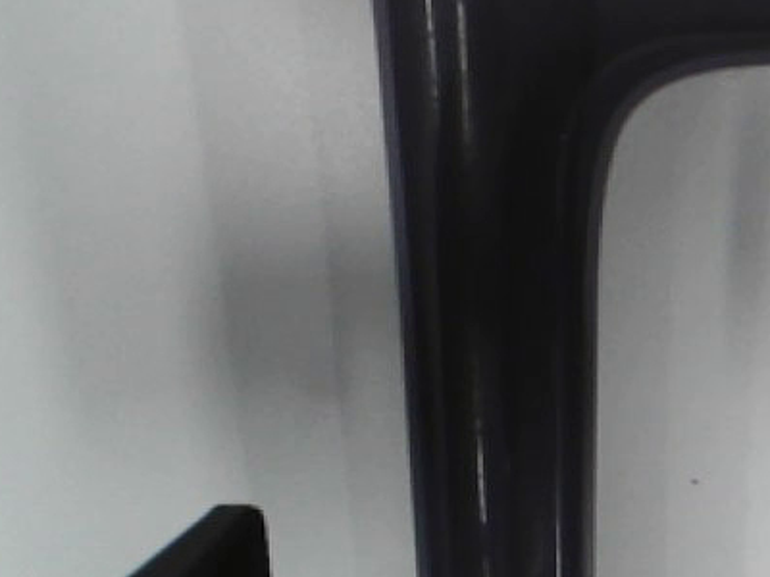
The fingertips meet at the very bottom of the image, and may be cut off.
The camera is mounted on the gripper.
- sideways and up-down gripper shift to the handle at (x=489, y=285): Left: 0 in and up: 1 in
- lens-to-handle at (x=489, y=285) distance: 6 in
